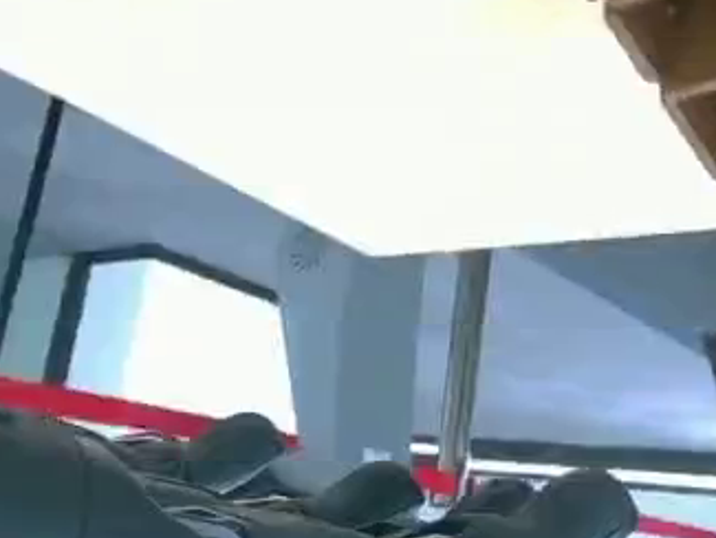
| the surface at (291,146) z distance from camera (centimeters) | 59.3 |
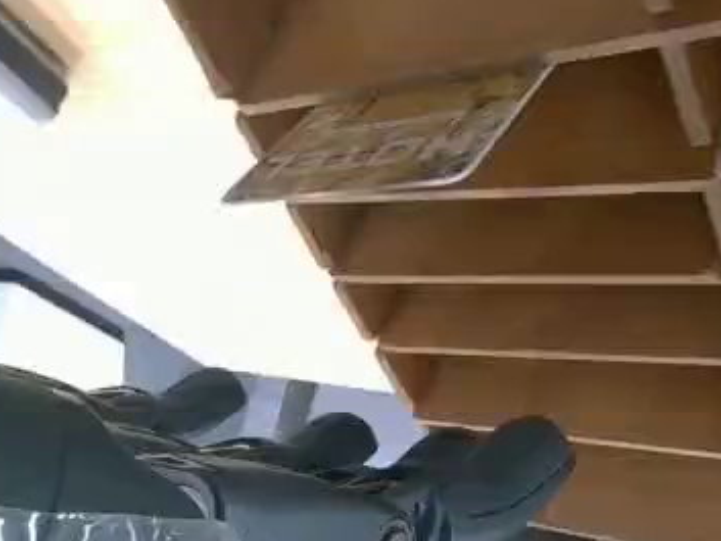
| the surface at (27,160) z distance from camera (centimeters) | 46.7 |
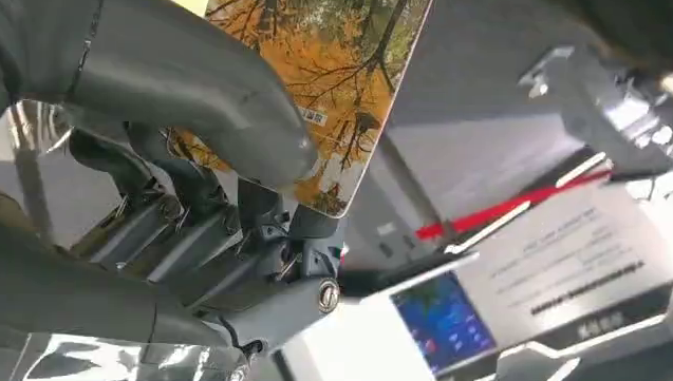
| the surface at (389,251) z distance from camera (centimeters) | 130.0 |
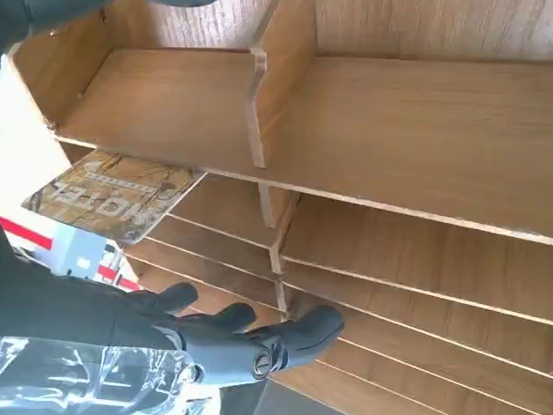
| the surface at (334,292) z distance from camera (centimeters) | 13.5 |
